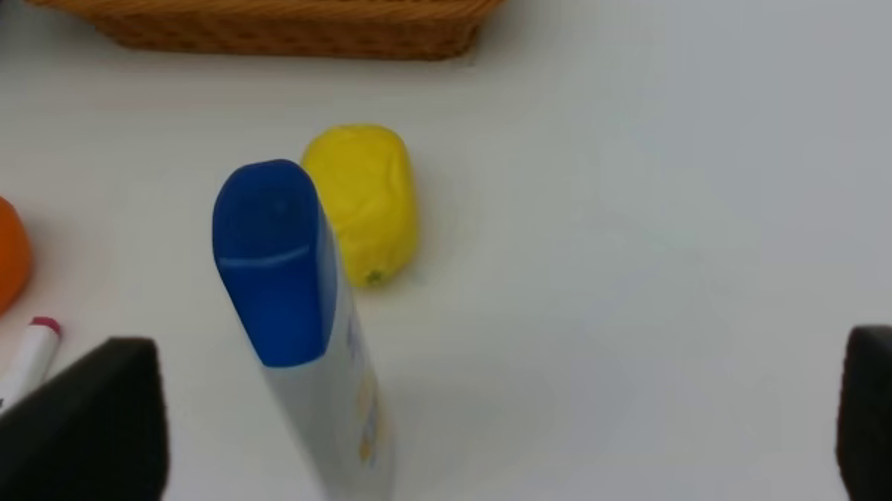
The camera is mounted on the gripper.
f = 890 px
(1) Compared with the blue-capped bottle at column 272, row 237, does the lemon need the focus ring turned more toward minimum focus?
Solution: no
(2) Which would a tape measure from the camera show a smaller reading for, the blue-capped bottle at column 272, row 237 or the lemon?
Solution: the blue-capped bottle
(3) Suppose the planner mirrors the frame horizontally. Which side, right or left, holds the blue-capped bottle at column 272, row 237?
Solution: right
(4) Which side should I shove the blue-capped bottle at column 272, row 237 from, left or right, so it slides out of the frame across the closer side edge?
Solution: right
